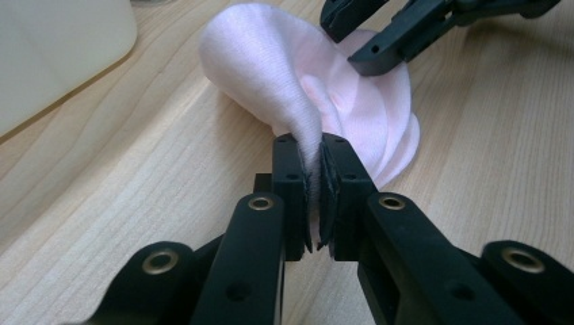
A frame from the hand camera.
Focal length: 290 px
camera depth of point (153, 19): 7 in
farther from camera (point (536, 98) vs point (83, 262)): point (536, 98)
nearer of point (167, 239) and point (295, 248): point (295, 248)
camera depth of point (42, 60): 5 in
point (534, 157) camera depth: 6 in
